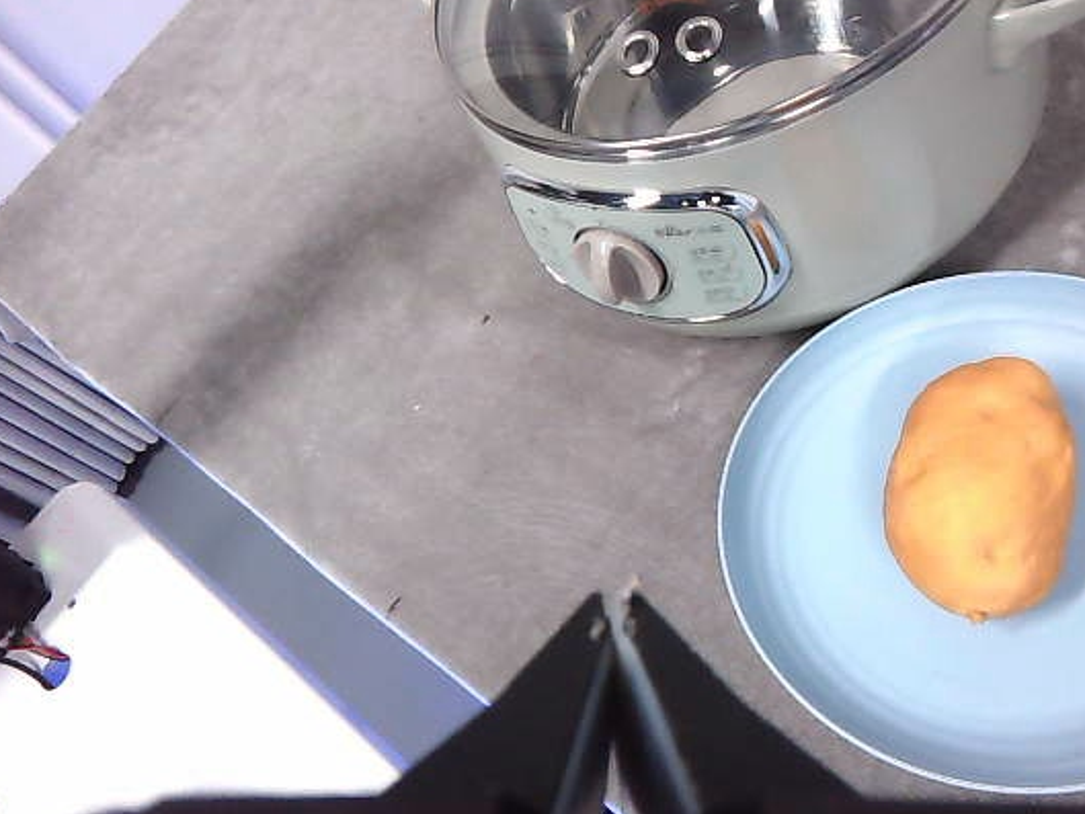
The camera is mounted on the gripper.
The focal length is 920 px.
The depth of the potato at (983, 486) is 30.3 centimetres.
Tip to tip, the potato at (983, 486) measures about 9.2 centimetres.
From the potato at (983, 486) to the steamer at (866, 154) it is 12.1 centimetres.
